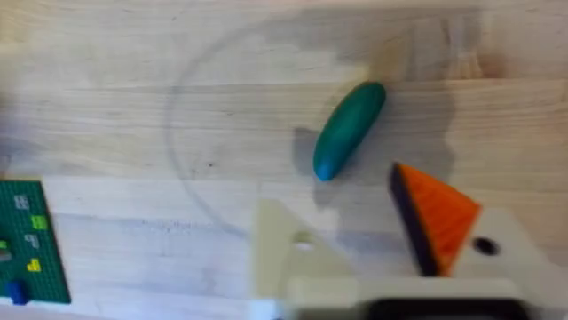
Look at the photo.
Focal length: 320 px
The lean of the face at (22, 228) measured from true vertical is 89 degrees.
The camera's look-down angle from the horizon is 71 degrees.
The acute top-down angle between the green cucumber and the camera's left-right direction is 59 degrees.
